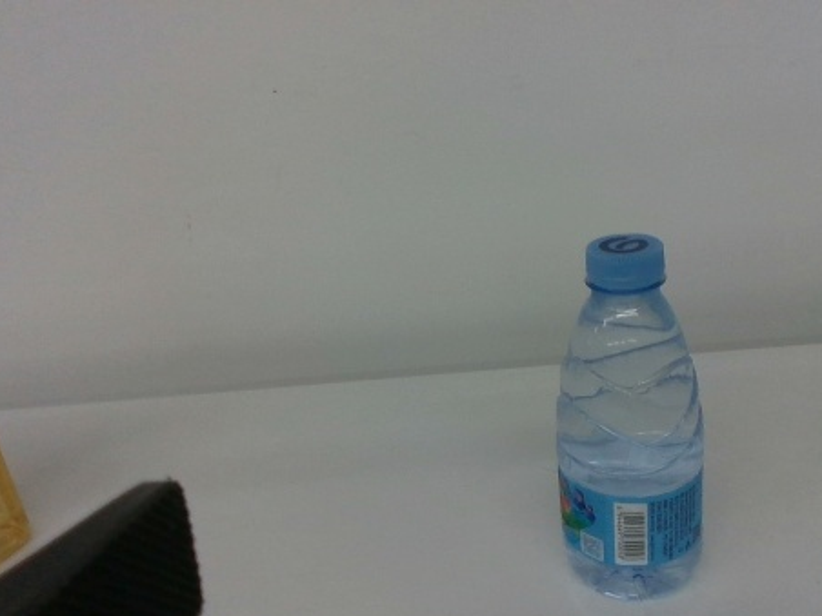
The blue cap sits 12 inches from the camera.
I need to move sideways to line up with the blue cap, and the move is 2 inches to the right.
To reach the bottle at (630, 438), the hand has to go right.
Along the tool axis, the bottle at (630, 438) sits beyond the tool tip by 8 inches.
